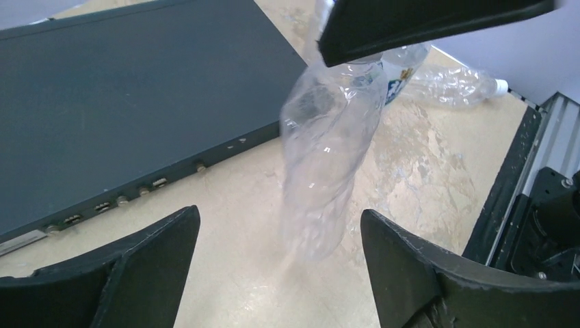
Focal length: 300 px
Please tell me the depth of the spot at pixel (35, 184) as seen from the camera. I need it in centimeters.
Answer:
29.7
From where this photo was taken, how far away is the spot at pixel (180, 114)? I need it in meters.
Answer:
0.364
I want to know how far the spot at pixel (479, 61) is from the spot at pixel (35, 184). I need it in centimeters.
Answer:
74.6
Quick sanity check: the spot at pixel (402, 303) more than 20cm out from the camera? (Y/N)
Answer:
N
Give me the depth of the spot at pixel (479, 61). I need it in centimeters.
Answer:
59.6
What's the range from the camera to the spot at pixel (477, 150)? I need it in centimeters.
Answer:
46.6
